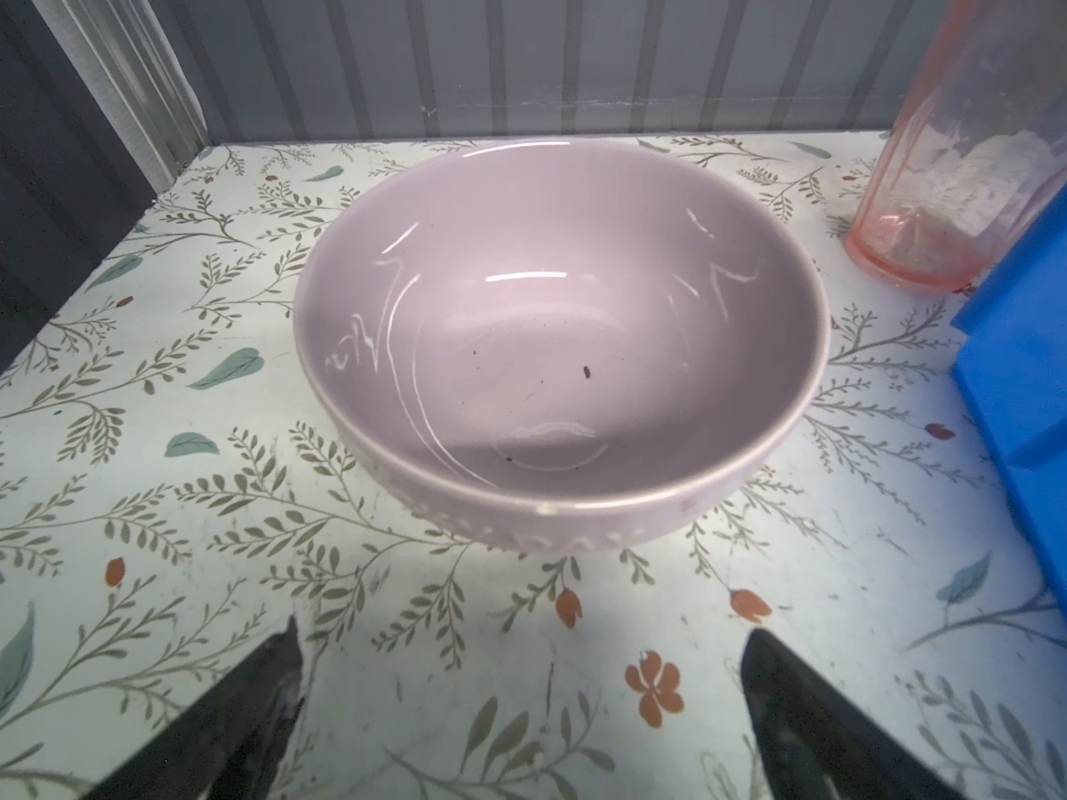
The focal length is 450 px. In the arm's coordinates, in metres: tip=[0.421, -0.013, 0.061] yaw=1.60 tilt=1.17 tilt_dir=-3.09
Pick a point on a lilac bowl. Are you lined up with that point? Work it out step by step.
Lilac bowl: at (562, 331)
Where the gripper would land if lowered straight down: (519, 700)
Gap right in the image: about 0.022 m
Gap up in the image: about 0.135 m
Image right, in the arm's axes = (cos(yaw), sin(yaw)) = (cos(1.60), sin(1.60)) = (-0.029, 1.000)
Image up, in the arm's axes = (-sin(yaw), cos(yaw)) = (-1.000, -0.029)
Move = gap right * image right + gap up * image up = 0.022 * (-0.029, 1.000) + 0.135 * (-1.000, -0.029) = (-0.136, 0.018) m
Goal = tip + move = (0.421, -0.013) + (-0.136, 0.018) = (0.285, 0.005) m
Length of the move = sqrt((-0.136)^2 + 0.018^2) = 0.137 m
Lined up (within 0.02 m)? 0.137 >= 0.02, so no
